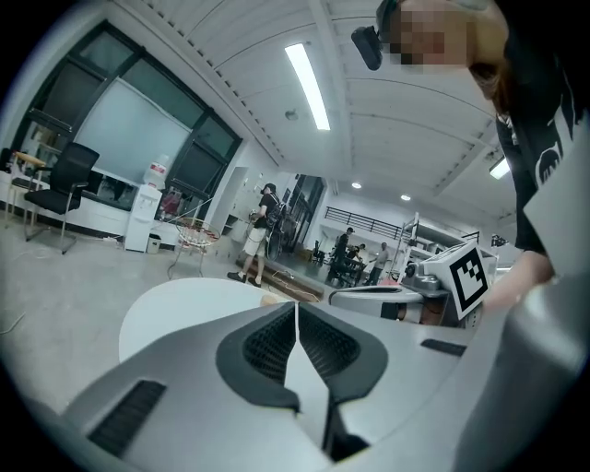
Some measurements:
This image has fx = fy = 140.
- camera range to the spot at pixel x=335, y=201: 5042 millimeters.
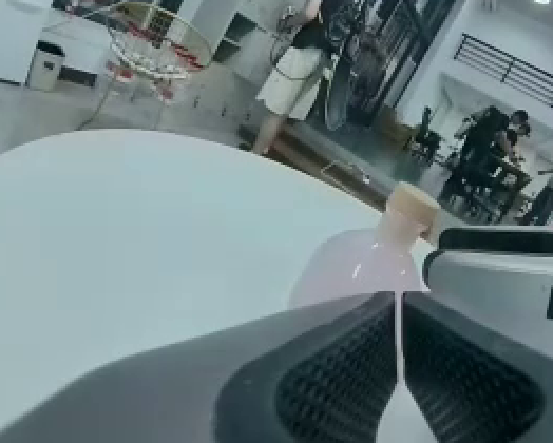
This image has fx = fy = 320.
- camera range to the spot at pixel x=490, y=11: 3326 millimeters.
